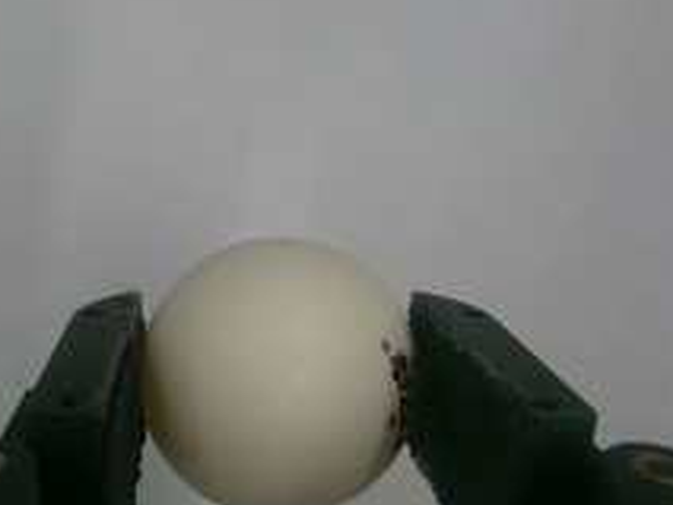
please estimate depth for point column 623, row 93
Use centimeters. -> The depth is 22.4 cm.
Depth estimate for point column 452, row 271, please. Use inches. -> 8.2 in from the camera.
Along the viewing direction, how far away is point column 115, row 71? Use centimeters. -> I'd say 20.6 cm.
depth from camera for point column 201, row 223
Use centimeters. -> Somewhere near 20.0 cm.
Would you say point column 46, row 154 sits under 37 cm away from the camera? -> Yep.
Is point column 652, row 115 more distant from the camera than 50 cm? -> Nope.
